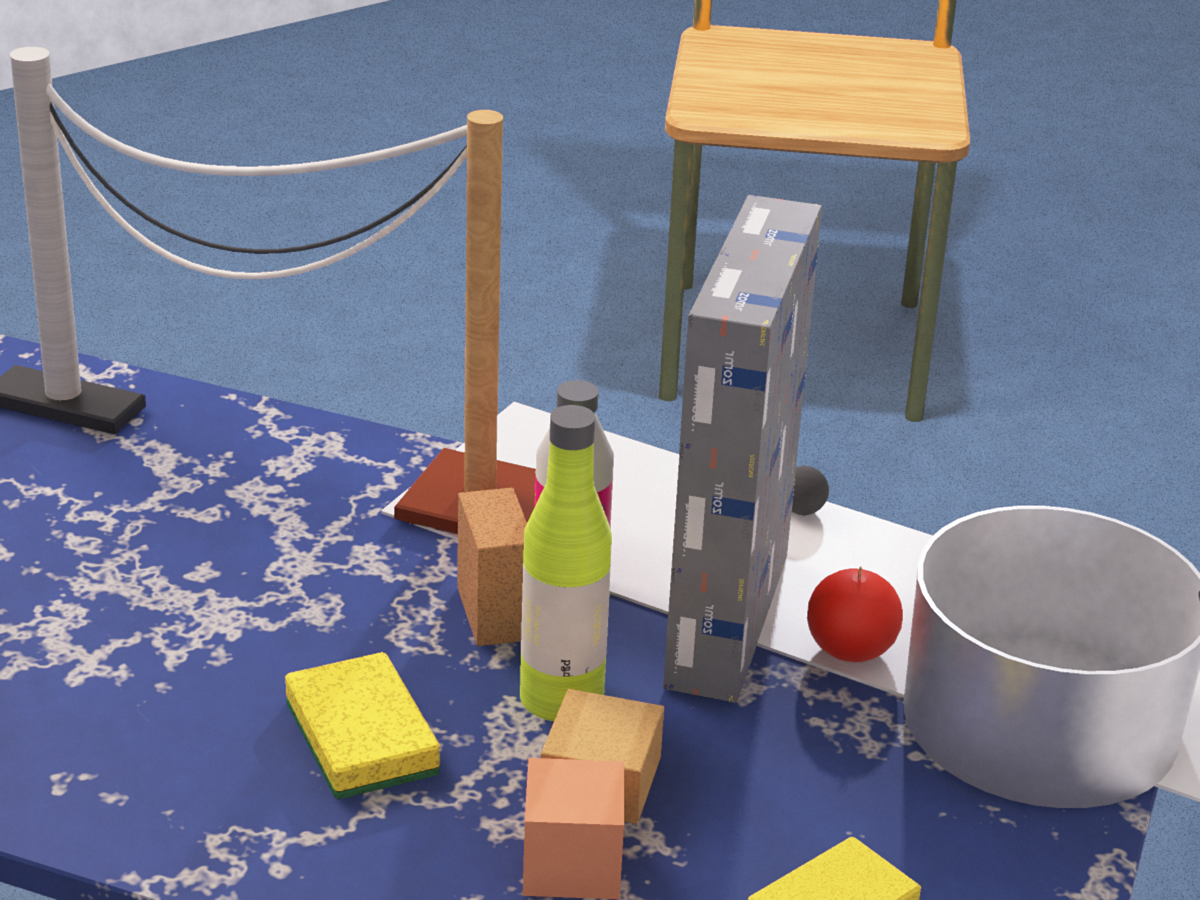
How far does the bottle at column 565, row 573 lie from the point of view of this shot?

around 1.49 meters

For a 0.05 meters opening, is the sponge at column 362, row 725 narrow enough?

no

gripper aperture needed for the bottle at column 565, row 573?

around 0.06 meters

